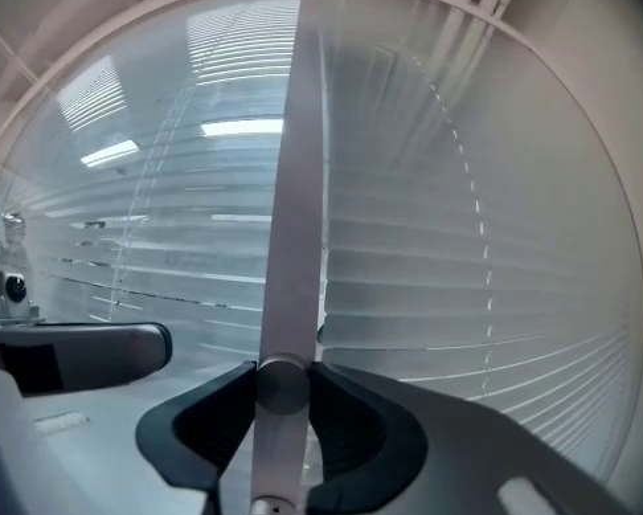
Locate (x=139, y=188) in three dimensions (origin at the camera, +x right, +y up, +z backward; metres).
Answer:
(-0.222, 0.091, -0.180)

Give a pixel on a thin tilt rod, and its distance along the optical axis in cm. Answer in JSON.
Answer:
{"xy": [285, 385], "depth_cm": 9.2}

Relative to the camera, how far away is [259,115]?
21.7cm

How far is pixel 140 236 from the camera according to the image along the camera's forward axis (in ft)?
0.549

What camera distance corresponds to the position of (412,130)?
22.8 centimetres

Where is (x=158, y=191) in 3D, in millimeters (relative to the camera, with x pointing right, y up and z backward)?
(-188, 81, -181)

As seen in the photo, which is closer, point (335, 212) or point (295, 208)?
point (295, 208)

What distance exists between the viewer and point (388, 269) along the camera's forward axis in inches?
7.13

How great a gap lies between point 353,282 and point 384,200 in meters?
0.088

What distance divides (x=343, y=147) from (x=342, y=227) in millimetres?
94

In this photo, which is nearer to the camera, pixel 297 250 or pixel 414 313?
pixel 297 250

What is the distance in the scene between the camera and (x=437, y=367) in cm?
17.1

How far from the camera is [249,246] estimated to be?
0.586 ft

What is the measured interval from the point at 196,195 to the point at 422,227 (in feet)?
0.779

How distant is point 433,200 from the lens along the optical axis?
0.675 feet

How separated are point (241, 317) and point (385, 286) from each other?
0.436 ft

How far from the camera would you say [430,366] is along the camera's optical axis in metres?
0.170
